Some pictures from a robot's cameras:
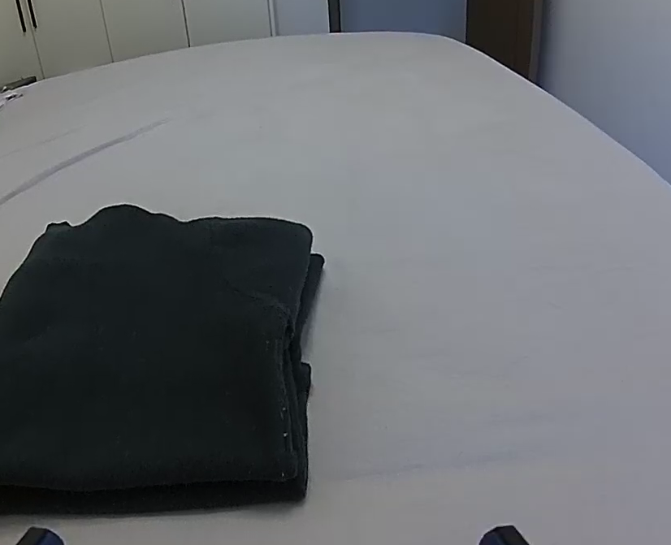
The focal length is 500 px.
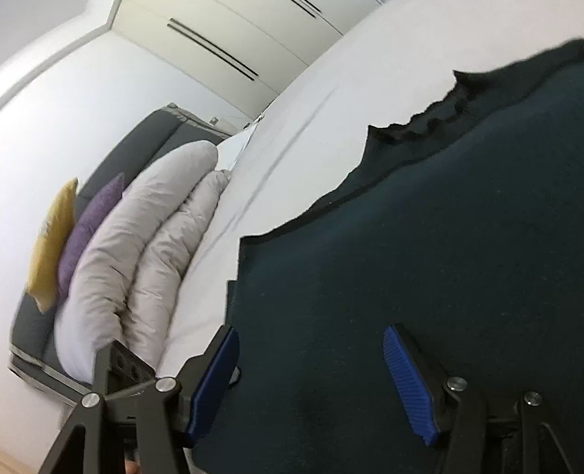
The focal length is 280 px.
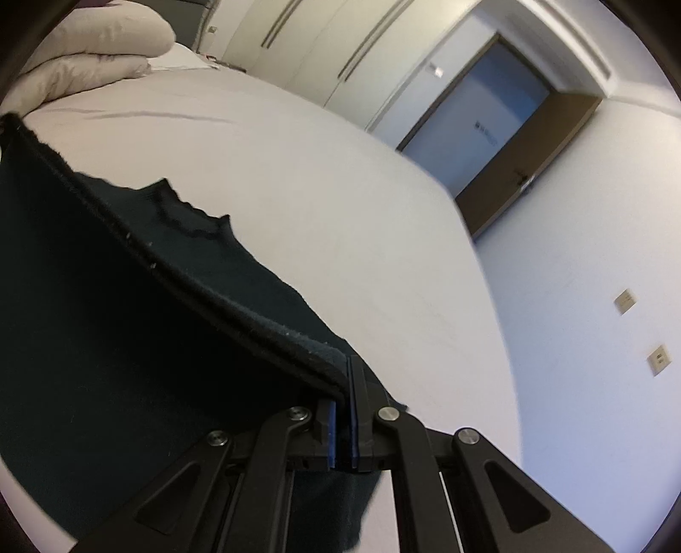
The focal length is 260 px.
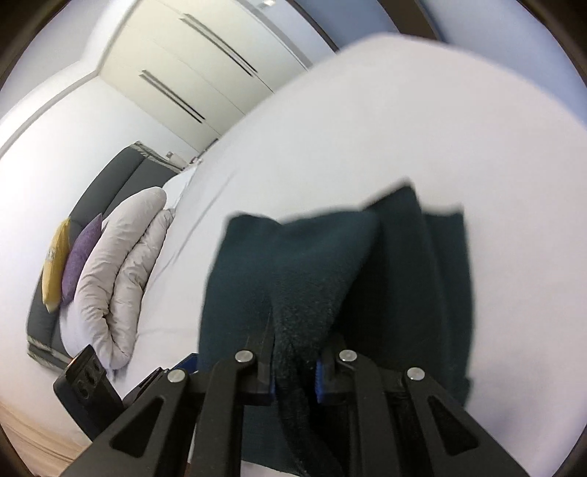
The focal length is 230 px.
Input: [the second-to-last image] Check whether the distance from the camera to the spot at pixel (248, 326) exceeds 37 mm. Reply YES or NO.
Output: YES
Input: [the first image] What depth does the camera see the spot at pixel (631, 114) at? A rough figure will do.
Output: 1600 mm
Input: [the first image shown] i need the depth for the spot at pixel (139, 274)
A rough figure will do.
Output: 359 mm
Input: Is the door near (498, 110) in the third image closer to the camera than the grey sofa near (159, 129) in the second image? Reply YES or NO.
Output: NO
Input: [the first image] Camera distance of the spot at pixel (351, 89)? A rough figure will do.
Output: 841 mm
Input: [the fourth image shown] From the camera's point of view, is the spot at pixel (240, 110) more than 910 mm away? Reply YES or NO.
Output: YES
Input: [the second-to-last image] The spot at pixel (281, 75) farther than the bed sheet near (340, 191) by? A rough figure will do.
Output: 1050 mm
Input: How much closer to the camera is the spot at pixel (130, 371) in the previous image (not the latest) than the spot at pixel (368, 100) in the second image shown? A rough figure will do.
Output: 210 mm
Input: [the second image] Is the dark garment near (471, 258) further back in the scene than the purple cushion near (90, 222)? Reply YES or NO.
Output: NO
